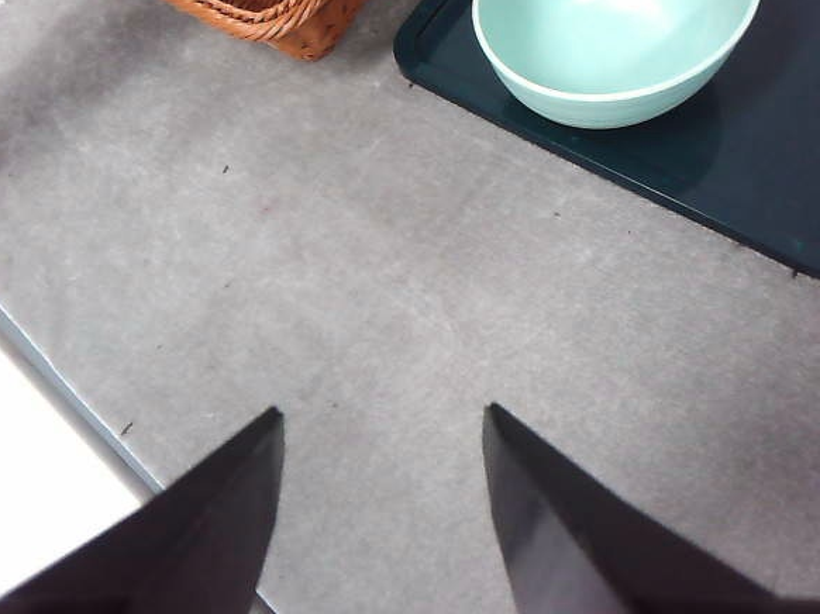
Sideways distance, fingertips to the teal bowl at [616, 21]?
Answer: right: 12.4 centimetres
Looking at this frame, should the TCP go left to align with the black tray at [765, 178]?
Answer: no
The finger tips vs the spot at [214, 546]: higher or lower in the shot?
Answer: higher
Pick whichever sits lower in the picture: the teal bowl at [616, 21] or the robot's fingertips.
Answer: the robot's fingertips
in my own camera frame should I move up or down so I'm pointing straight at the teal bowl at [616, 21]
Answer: up
